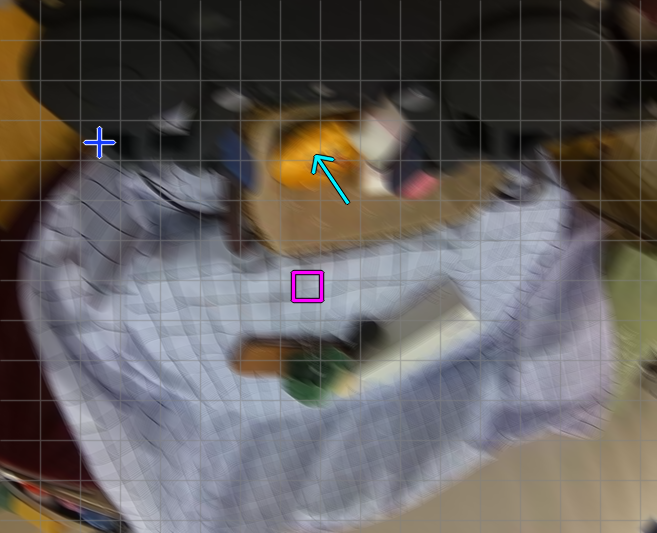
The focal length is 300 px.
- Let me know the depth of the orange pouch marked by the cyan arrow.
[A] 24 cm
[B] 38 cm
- A
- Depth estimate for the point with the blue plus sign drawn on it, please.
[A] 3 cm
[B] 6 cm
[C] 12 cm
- B
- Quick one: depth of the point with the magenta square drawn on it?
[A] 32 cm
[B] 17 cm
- A
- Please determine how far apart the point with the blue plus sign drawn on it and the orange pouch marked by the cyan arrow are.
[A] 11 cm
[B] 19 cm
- B
